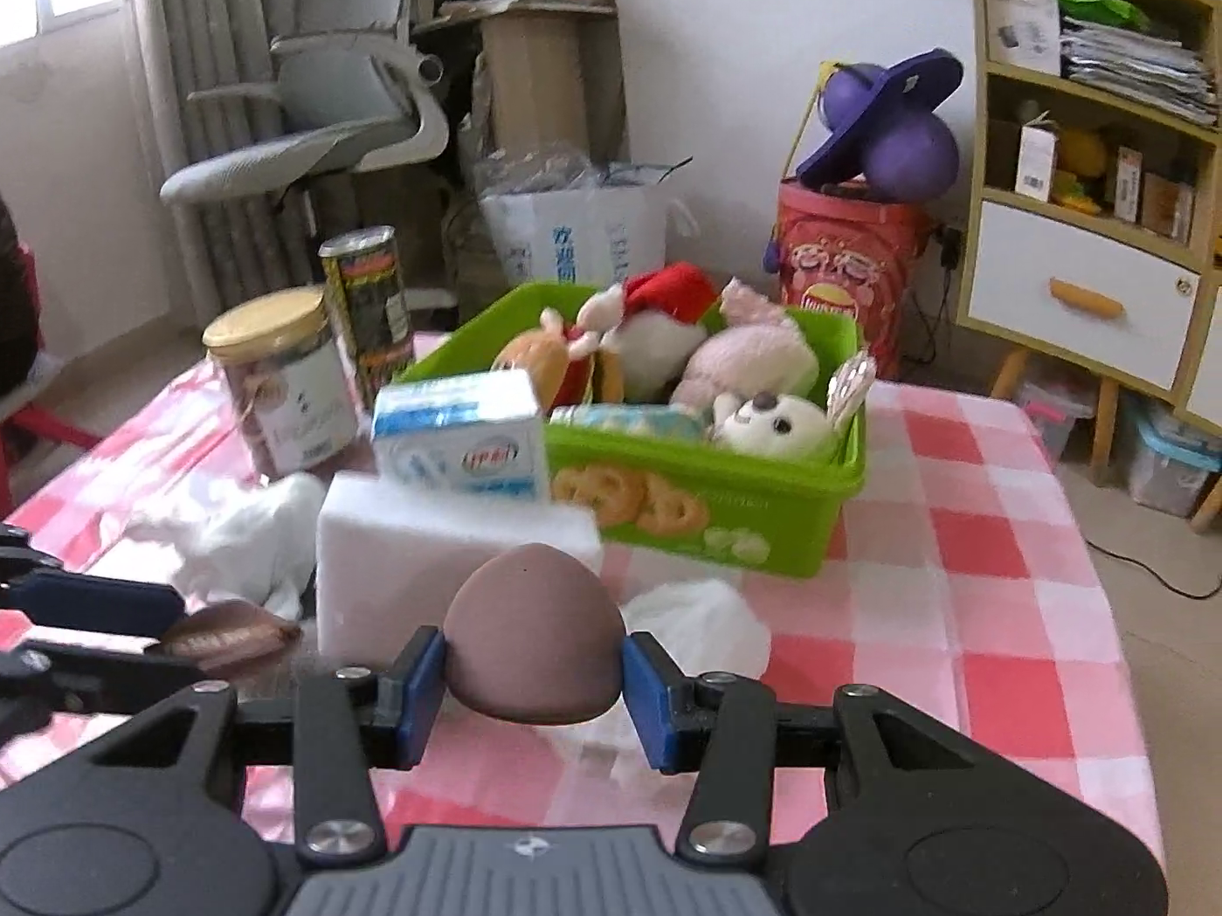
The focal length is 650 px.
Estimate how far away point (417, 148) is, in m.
1.131
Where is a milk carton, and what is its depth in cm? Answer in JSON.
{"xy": [465, 447], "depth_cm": 23.7}
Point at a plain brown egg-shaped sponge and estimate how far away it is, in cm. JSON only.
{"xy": [530, 630], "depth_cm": 13.1}
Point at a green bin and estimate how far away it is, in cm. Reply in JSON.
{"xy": [788, 534], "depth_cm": 28.0}
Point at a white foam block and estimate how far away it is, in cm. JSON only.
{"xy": [386, 569], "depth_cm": 22.3}
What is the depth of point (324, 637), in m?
0.242
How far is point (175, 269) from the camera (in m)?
1.521
